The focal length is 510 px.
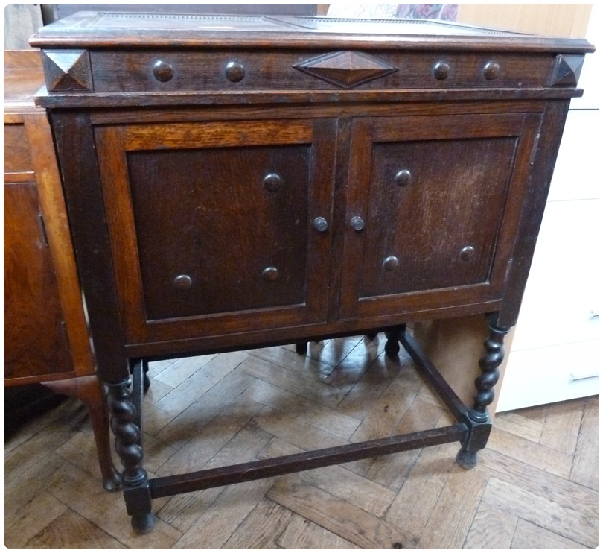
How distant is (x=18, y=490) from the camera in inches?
41.8

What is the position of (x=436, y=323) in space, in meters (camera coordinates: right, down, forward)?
(0.36, 0.12, 1.36)

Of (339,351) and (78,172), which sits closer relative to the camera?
(78,172)

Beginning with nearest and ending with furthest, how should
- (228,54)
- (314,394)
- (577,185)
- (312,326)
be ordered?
(228,54) < (312,326) < (577,185) < (314,394)

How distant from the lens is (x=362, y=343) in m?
1.55

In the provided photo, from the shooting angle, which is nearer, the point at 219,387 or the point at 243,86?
the point at 243,86

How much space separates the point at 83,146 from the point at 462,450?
962 mm

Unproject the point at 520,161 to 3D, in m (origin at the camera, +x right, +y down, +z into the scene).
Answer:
(0.36, -0.19, 0.83)

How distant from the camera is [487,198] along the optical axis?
33.4 inches

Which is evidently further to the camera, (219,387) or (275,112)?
(219,387)

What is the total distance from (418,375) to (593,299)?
1.57ft

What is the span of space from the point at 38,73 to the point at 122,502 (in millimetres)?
846

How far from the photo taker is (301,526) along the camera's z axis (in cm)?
100

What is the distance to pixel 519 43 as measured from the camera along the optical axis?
0.73 metres

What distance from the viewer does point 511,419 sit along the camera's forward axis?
4.16ft

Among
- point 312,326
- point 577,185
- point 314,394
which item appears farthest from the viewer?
point 314,394

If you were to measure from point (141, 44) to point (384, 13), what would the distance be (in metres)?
0.81

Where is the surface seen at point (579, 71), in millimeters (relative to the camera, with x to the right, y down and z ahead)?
(418, -309, 772)

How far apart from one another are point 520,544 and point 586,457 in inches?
12.4

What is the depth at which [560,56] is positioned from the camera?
2.47 ft

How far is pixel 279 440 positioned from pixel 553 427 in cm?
66

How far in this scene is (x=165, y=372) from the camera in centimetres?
140

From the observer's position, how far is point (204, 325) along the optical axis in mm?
815
